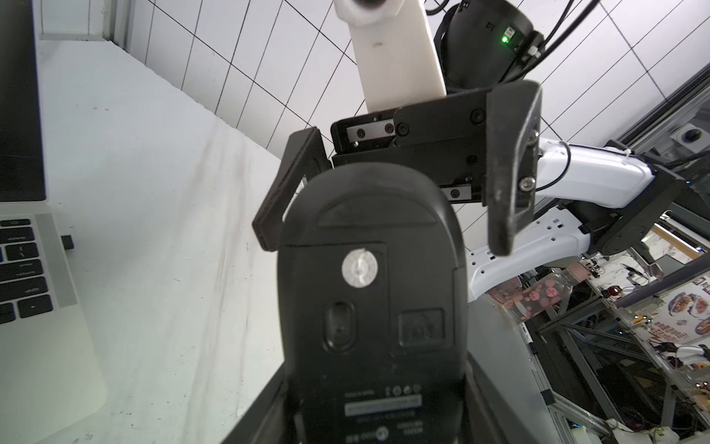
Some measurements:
(1) Is the receiver at pixel 67,243 less than 60 cm away from where the picture was taken?
Options: Yes | No
Solution: Yes
(2) checking depth order, point 645,47 or point 191,229 nearer the camera?
Options: point 191,229 | point 645,47
Solution: point 191,229
(3) Depth of point 178,172 from the viewer?
Options: 96 cm | 61 cm | 38 cm
Solution: 38 cm
(4) Between point 141,88 and point 94,366, which is at greater depth?
Options: point 94,366 | point 141,88
Solution: point 141,88
(5) Work out how far point 135,172 is from the camera's viewpoint.
Options: 34 cm | 63 cm
Solution: 34 cm
(6) what is distance of point 230,347 to the camera
Options: 11 cm | 7 cm | 29 cm | 18 cm
Solution: 29 cm
(7) Please determine how far apart point 141,88 and the receiver at pixel 67,243 are.
Options: 48 cm | 101 cm | 33 cm | 70 cm
Solution: 33 cm
(8) Kindly provide the distance between point 135,172 and point 230,347.
Options: 43 cm | 26 cm
Solution: 26 cm
